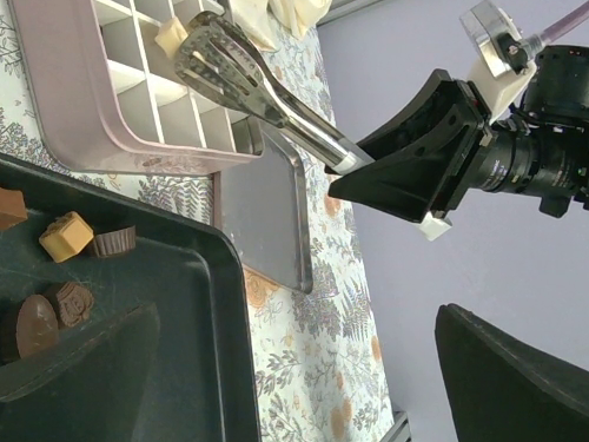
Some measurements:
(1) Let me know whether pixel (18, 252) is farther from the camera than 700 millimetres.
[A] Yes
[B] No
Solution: [B] No
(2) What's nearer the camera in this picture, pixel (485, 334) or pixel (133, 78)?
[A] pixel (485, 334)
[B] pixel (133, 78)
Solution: [A] pixel (485, 334)
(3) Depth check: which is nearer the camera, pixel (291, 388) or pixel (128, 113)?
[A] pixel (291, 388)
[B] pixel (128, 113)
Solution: [B] pixel (128, 113)
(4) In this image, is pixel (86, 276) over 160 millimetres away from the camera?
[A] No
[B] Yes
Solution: [B] Yes
